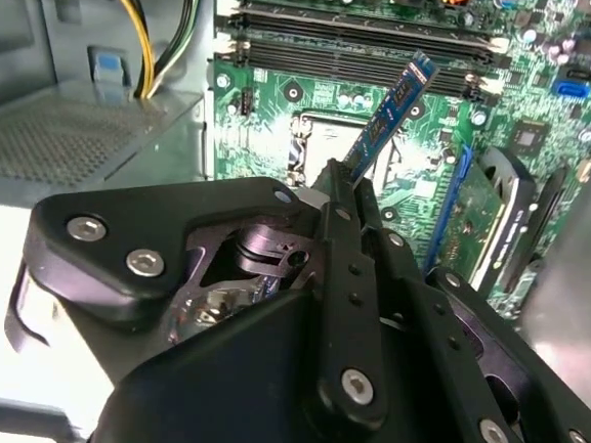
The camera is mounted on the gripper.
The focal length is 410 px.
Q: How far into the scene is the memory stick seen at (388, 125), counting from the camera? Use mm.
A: 151 millimetres or so.
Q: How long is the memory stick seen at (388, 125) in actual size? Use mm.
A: Best guess, 50 millimetres.
